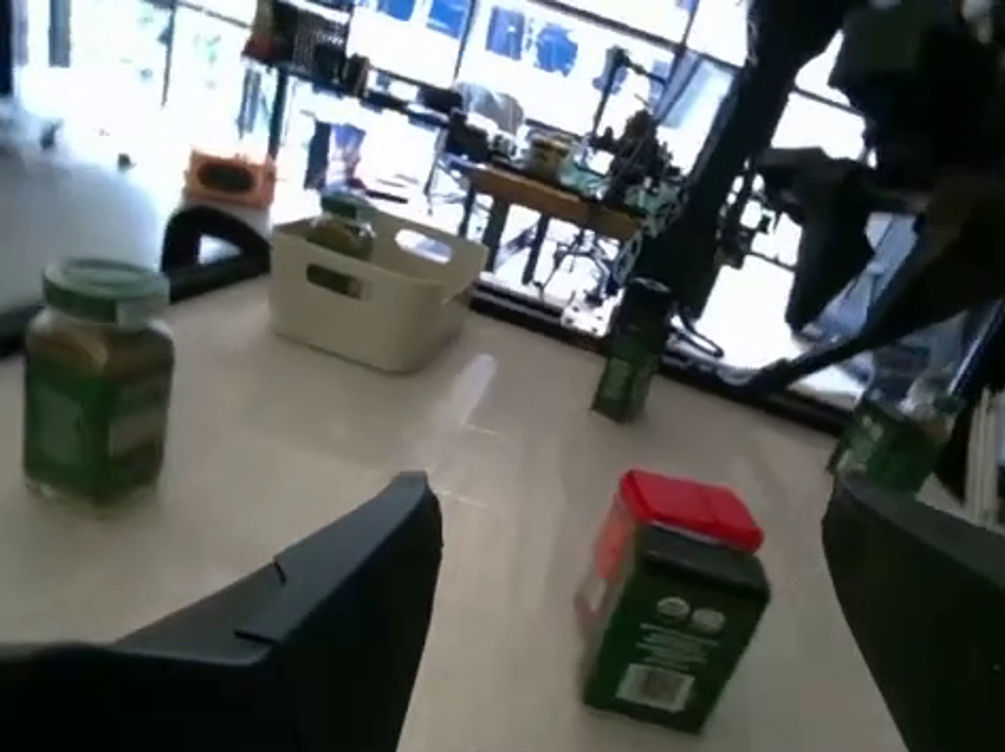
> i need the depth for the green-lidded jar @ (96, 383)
325 millimetres
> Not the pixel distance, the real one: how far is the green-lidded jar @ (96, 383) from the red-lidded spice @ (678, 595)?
290 millimetres
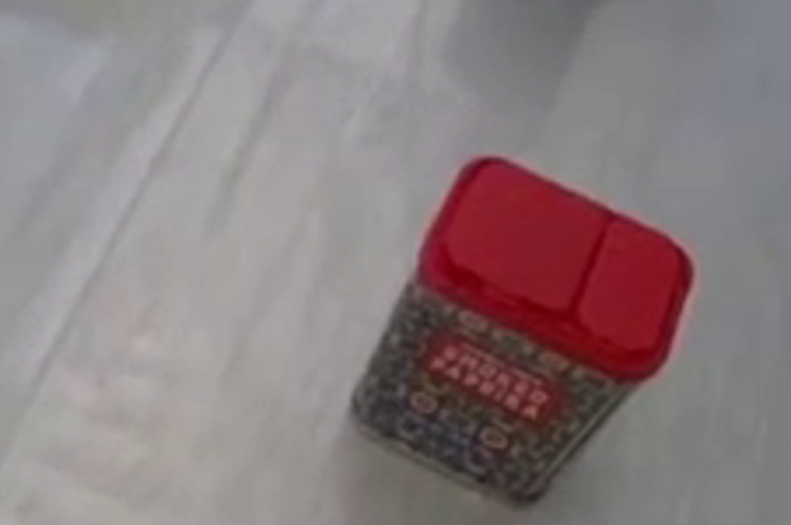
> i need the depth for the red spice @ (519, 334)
286 millimetres
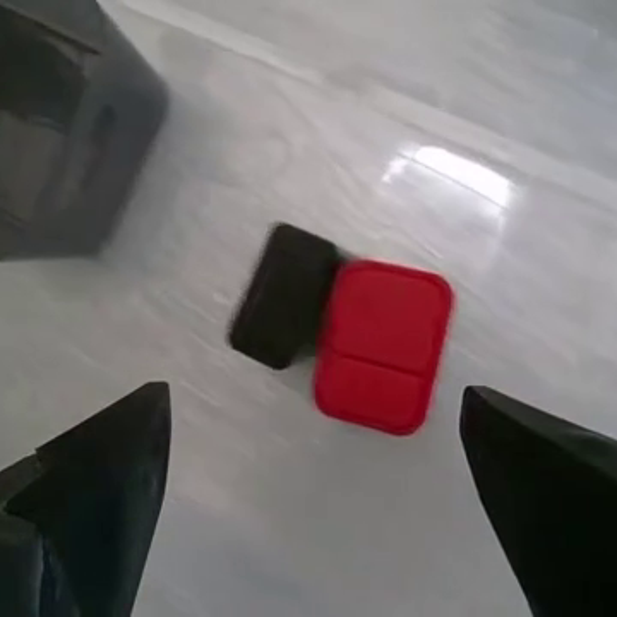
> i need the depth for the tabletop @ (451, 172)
294 millimetres
